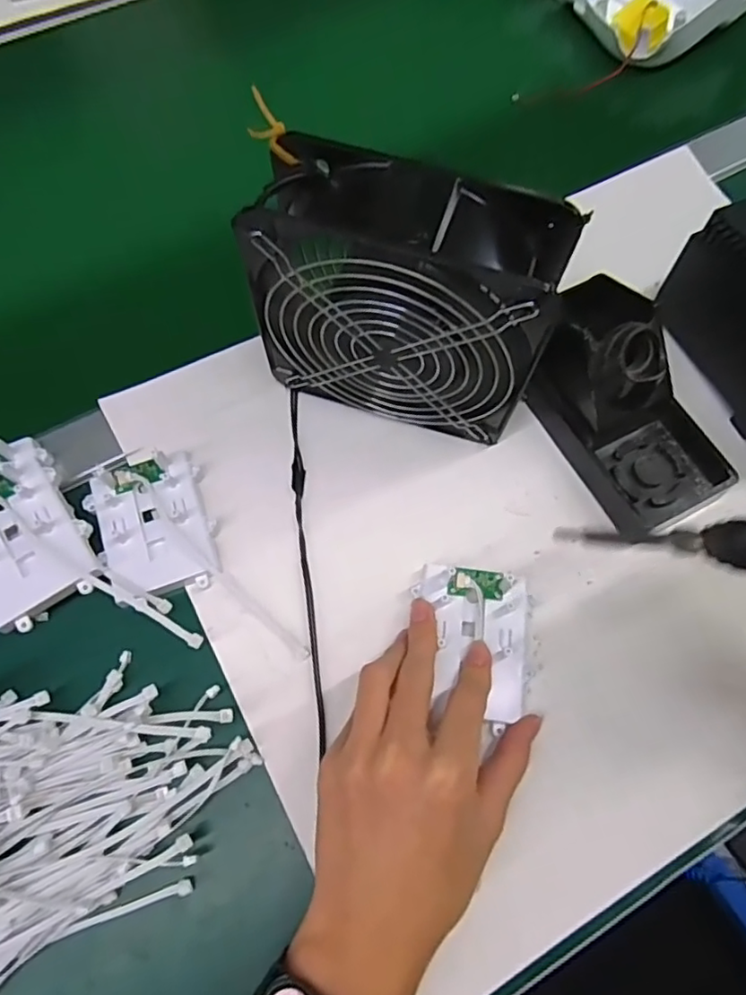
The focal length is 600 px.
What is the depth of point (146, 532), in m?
0.341
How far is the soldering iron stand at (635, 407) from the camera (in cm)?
35.9
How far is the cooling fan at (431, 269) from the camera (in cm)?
32.9
